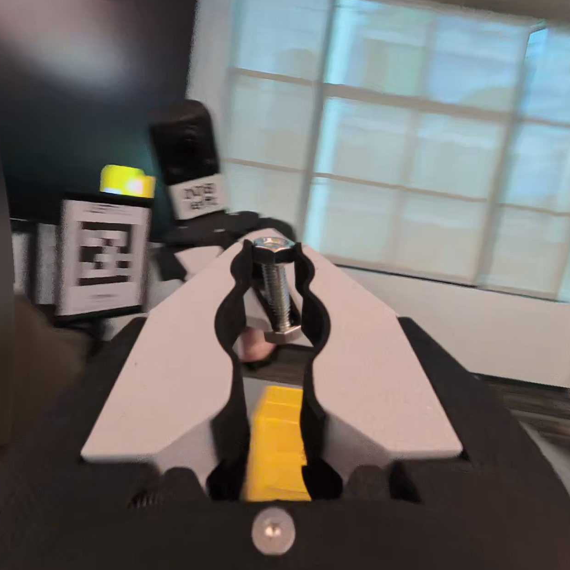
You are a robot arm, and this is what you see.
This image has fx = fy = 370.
How far is the point at [336, 90] located from the point at [395, 168] (centimetres)?
77
Compute the depth of the point at [476, 427] in camera coordinates. (in centimetres)
7
Let me know whether the point at [517, 382] is farther from the camera than 400 cm. Yes or no?
No
